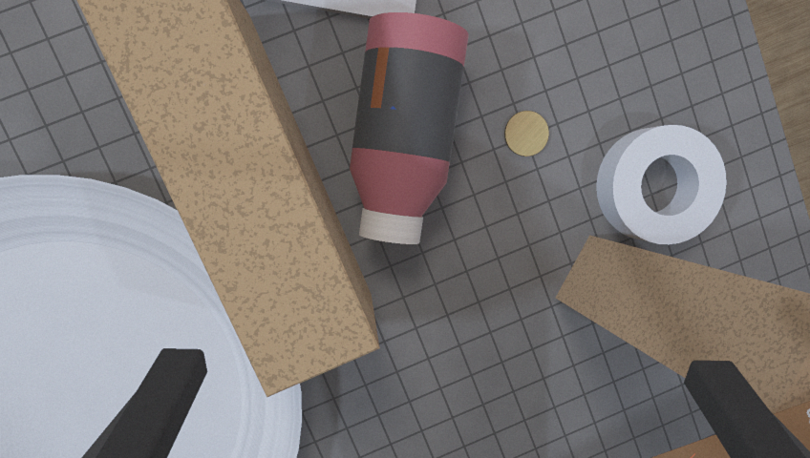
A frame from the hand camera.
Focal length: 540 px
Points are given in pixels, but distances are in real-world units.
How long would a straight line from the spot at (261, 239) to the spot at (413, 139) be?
0.08 m.

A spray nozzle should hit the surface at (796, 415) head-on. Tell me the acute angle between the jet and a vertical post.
90 deg.

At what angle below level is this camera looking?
82 deg.

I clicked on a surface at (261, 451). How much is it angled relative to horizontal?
23 deg.

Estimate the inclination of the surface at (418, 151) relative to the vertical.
76 deg.

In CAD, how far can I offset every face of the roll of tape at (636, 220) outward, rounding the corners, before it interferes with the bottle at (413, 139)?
0.09 m.

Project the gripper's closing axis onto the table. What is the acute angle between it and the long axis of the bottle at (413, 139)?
83 deg.

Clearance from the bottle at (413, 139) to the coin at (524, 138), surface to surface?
0.04 m.

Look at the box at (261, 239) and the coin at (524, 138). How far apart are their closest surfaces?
0.10 m.

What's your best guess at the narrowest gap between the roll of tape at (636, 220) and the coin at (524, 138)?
0.03 m.

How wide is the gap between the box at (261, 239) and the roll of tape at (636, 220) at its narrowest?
0.14 m.

